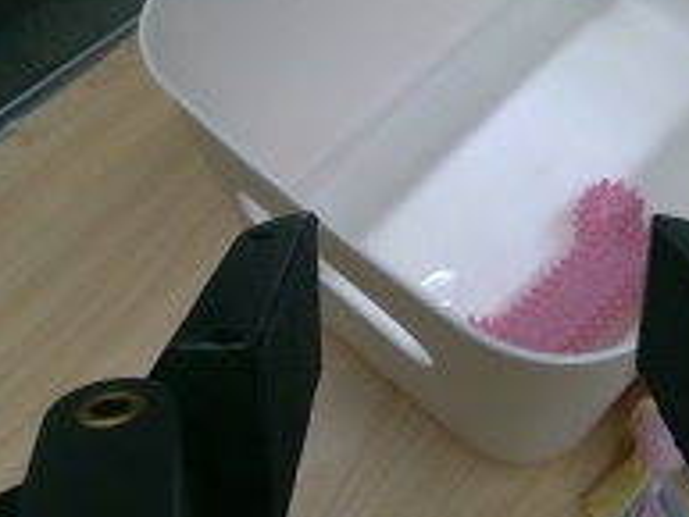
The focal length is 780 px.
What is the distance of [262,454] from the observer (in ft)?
0.257

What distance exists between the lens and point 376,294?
20.4 cm

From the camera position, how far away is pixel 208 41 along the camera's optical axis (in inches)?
10.47

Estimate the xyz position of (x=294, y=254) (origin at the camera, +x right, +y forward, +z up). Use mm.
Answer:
(-6, 95, 1)

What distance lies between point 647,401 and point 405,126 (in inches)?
6.60

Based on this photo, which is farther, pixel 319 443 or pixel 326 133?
pixel 326 133

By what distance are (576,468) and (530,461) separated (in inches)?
0.84

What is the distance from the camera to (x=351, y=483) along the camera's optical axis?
1.016 ft

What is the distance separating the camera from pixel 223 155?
224mm

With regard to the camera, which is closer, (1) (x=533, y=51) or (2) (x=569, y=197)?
(2) (x=569, y=197)

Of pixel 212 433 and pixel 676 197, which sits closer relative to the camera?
pixel 212 433

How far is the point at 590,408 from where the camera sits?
227mm

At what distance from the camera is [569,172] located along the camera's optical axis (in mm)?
352

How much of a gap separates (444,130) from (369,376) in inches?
4.89

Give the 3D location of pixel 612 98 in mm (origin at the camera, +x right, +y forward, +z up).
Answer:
(131, 367, 79)

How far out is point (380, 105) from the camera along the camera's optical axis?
37.0cm

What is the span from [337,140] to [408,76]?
49 mm
